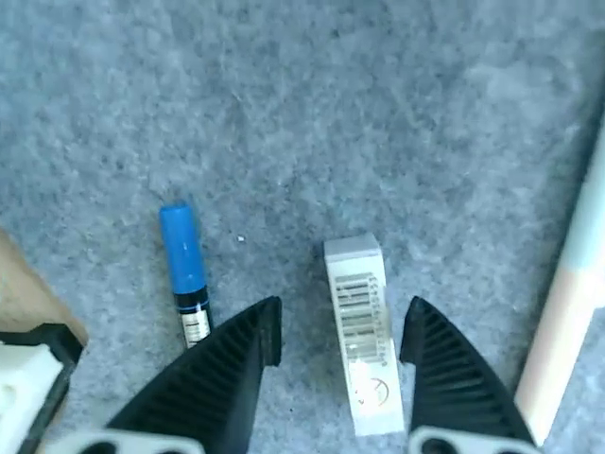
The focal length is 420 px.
open gripper how much for the eraser?
0.015 meters
Please tell me the depth of the eraser as seen from the camera.
The camera is 0.123 meters from the eraser.
Need to know how long the eraser is before moving on.
My estimate is 0.063 meters.
